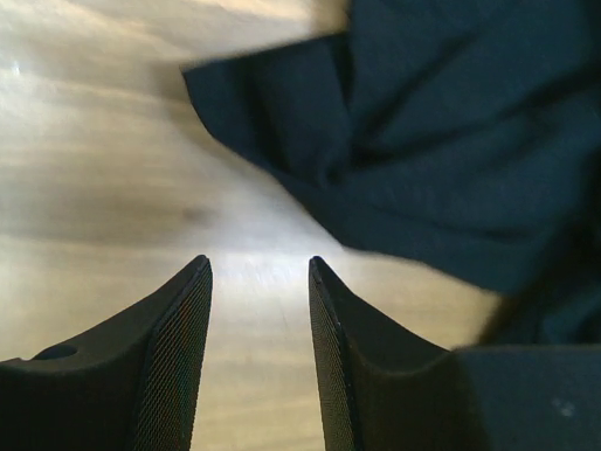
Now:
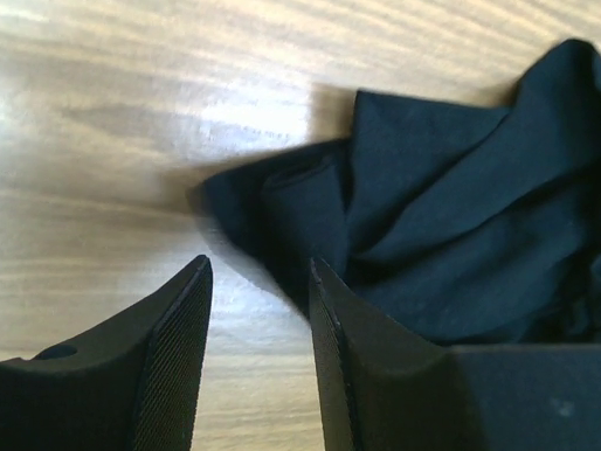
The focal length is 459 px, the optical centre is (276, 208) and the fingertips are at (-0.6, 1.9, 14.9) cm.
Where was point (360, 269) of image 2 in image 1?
[364, 155]
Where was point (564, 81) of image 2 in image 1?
out of view
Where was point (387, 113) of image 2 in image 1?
out of view
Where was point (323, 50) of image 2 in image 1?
out of view
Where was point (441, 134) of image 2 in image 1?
[445, 17]
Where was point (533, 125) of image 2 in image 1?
[550, 9]
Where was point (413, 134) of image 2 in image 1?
[414, 17]
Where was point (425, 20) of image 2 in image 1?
out of view
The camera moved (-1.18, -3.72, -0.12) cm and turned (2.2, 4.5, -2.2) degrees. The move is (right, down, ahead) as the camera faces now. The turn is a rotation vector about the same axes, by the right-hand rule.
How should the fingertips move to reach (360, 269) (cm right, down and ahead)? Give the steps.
Match in image 1: (364, 155)
Lens distortion: small
Without the rotation = (364, 155) rotated by (-2.2, -4.5, 2.2) degrees = (328, 176)
Disparity in y = 176 − 269 = -93 px
Pixels from centre = 176 − 208 = -32 px
Depth = (focal length × move down − pixels from centre × move ahead) / disparity = (459 × (-3.72) − (-32) × (-0.12)) / (-93) = (-1707.48 − 3.84) / (-93) = -1711.32 / (-93) = 18.4 cm
Right of the camera = (x − centre x) × depth / focal length = (360 − 276) × 18.4 / 459 = 3.4 cm
Down from the camera = (y − centre y) × depth / focal length = (269 − 208) × 18.4 / 459 = 2.4 cm
Offset = (right, down, depth) − fingertips = (3.4, 2.4, 18.4) − (-0.6, 1.9, 14.9) = (4.0, 0.5, 3.5) cm
If I closed now, would that point be between the fingertips? no
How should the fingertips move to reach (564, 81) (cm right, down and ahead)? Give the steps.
Match in image 1: out of view, so can't triangulate
Estimated depth ≈ 22.4 cm
Right of the camera ≈ 14.2 cm
Down from the camera ≈ -6.3 cm
Offset = (right, down, depth) − fingertips = (14.2, -6.3, 22.4) − (-0.6, 1.9, 14.9) = (14.8, -8.2, 7.5) cm
If I closed now, would that point be between the fingertips? no
